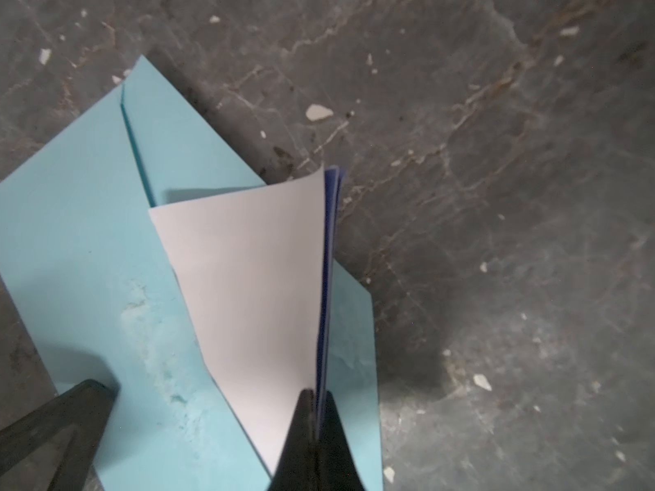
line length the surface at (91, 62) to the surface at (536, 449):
21.8 cm
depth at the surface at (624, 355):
9.0 cm
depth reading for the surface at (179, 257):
11.1 cm
